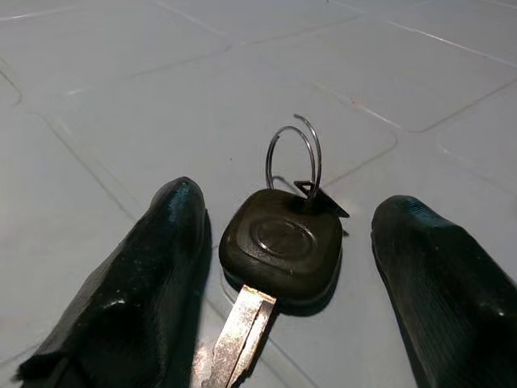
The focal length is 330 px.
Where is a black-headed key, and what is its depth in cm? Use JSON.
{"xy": [280, 242], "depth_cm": 9.9}
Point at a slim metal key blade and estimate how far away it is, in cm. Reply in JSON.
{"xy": [236, 347], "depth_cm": 8.5}
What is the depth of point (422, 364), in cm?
7.5
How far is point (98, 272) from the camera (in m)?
0.06
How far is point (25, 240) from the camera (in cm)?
11.2
